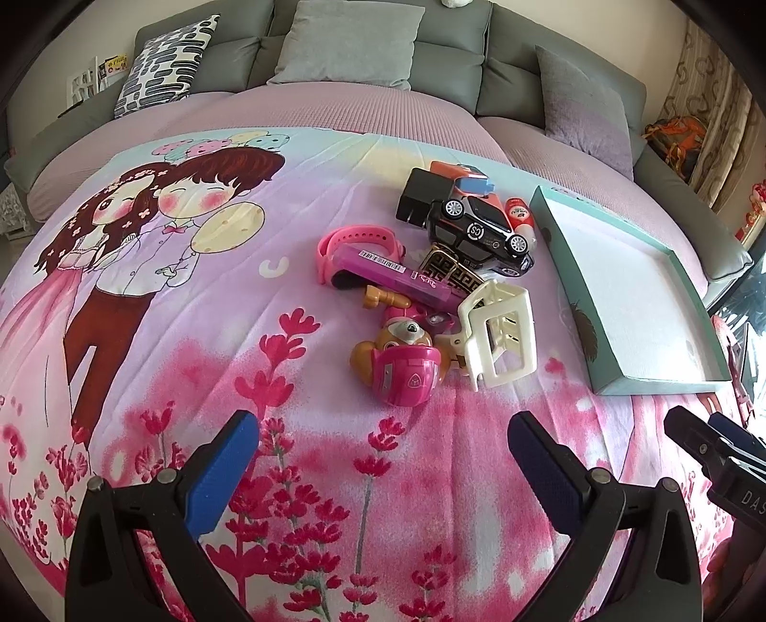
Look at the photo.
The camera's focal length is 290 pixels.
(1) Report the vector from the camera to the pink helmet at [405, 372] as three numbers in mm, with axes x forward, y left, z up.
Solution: (125, -10, -18)
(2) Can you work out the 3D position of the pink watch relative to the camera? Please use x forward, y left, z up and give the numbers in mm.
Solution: (208, 18, 70)
